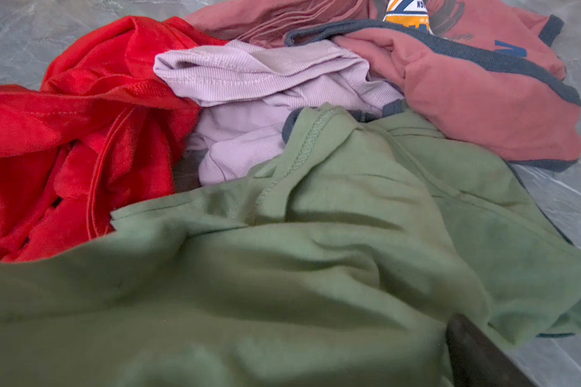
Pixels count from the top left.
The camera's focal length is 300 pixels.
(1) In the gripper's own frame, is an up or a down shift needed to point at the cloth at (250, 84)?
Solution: up
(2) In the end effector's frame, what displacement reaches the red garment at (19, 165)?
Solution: 189 mm left, then 0 mm up, then 107 mm forward
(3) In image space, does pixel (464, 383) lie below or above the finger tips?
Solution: below
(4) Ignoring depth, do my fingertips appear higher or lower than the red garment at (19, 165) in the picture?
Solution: lower
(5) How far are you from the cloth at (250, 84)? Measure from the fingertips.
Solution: 169 mm
